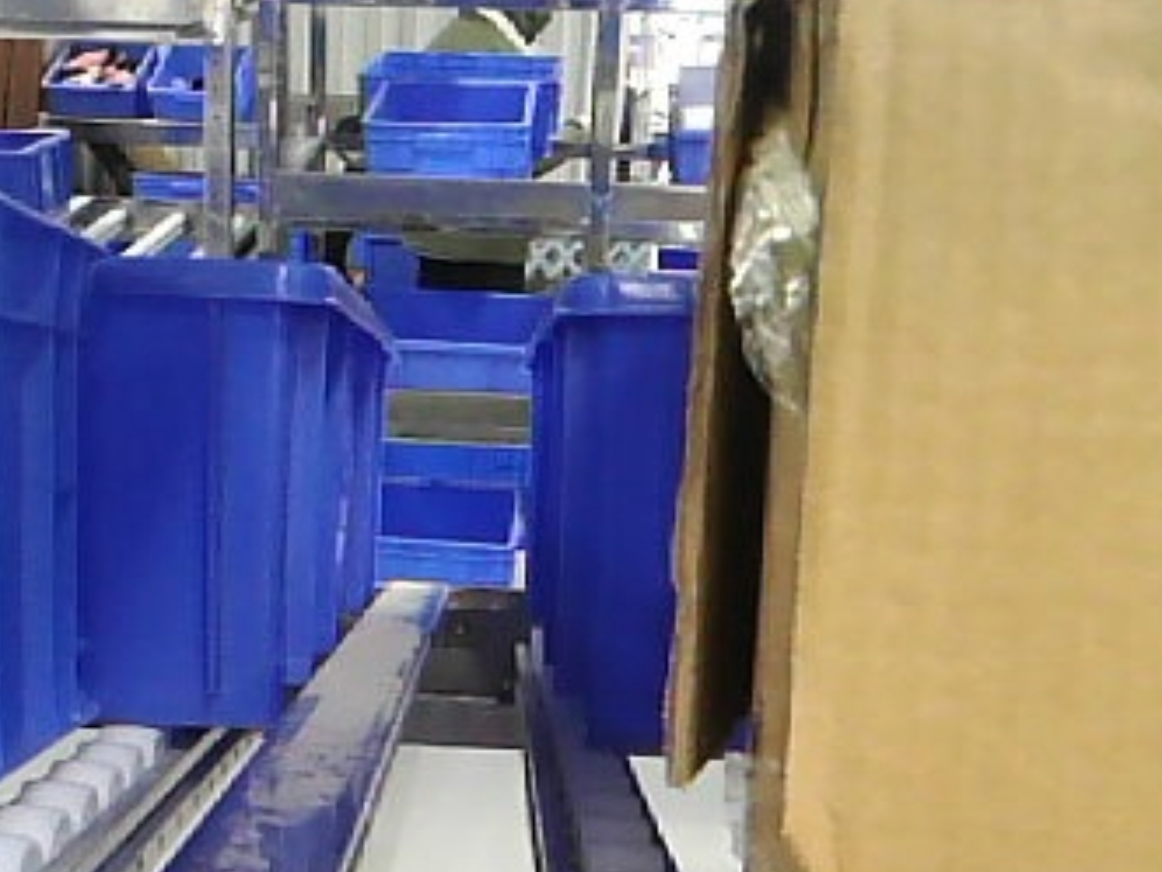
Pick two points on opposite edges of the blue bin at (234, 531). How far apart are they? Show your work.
Physical span ≈ 16.7 cm
Edge pixels: (234, 264), (234, 723)
Span in the image = 723 - 264 = 459 px
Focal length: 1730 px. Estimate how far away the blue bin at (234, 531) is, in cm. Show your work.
Distance from the camera = focal length * physical span / span in the image = 1730 * 16.7 / 459 = 62.9 cm
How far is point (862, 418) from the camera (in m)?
0.296
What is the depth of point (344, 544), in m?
0.816
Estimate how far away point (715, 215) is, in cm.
34.1
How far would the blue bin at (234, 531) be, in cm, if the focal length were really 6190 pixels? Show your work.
Distance from the camera = focal length * physical span / span in the image = 6190 * 16.7 / 459 = 225.2 cm
